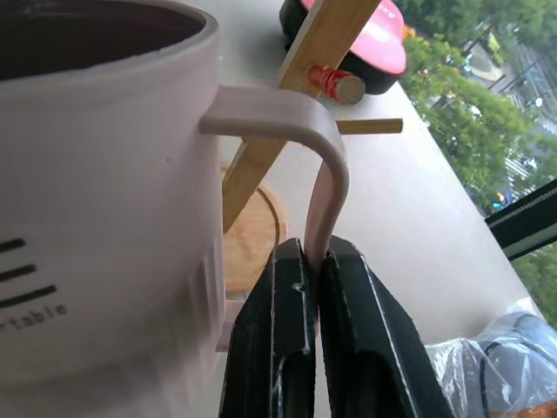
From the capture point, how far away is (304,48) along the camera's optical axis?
0.429ft

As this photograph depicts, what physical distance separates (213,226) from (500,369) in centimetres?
26.5

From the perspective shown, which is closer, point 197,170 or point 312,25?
point 197,170

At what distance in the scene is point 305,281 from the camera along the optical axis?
7.1 cm

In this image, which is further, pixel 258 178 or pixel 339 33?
pixel 258 178

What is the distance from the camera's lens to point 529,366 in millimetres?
250

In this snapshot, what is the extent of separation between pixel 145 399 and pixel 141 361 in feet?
0.060

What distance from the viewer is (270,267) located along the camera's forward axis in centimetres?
7.9

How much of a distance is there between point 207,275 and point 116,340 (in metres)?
0.025

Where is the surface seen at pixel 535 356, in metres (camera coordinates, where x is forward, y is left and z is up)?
(0.259, -0.200, -0.113)

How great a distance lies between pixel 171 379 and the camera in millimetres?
97

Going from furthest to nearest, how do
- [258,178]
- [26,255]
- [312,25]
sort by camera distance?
[258,178] > [312,25] > [26,255]

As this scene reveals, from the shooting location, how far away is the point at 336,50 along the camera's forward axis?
130mm

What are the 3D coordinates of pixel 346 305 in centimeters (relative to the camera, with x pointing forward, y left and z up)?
(6.4, -1.4, -1.8)

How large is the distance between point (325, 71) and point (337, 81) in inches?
0.49

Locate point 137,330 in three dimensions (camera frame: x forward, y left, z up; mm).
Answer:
(78, 31, -28)

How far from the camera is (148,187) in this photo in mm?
61

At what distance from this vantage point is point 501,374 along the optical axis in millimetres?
241

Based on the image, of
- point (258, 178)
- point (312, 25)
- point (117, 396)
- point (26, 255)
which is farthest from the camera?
point (258, 178)

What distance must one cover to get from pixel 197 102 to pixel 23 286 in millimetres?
44

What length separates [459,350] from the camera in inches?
9.86

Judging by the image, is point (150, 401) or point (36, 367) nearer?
point (36, 367)
